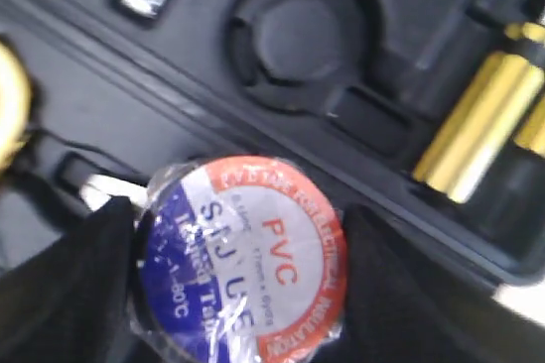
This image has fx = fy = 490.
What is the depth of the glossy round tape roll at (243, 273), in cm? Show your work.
True span ≈ 4.4 cm
Opposite edges: (141, 263), (344, 263)
Span in pixels = 344 - 141 = 203 px
Distance = focal length * true span / span in pixels = 490 * 4.4 / 203 = 10.6 cm
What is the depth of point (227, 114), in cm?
18.0
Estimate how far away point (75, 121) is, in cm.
17.9
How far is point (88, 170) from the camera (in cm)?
18.1
